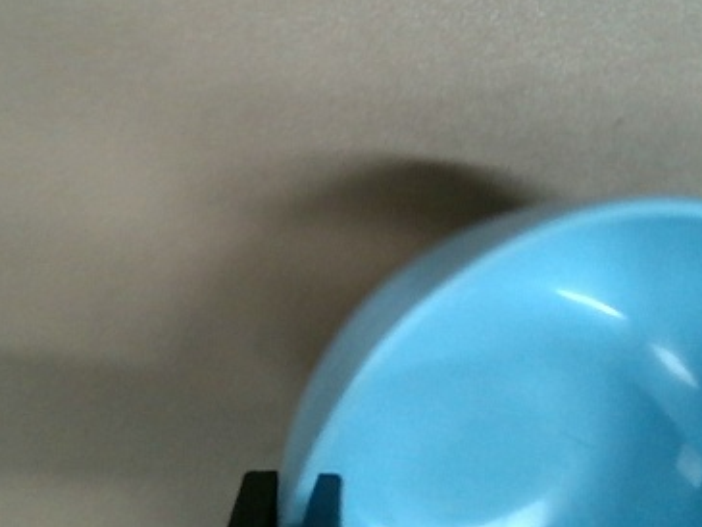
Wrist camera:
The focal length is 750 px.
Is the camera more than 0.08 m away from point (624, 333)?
Yes
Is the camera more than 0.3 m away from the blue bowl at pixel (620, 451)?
No
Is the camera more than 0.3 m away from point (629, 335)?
No
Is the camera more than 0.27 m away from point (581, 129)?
No
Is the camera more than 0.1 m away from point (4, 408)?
Yes
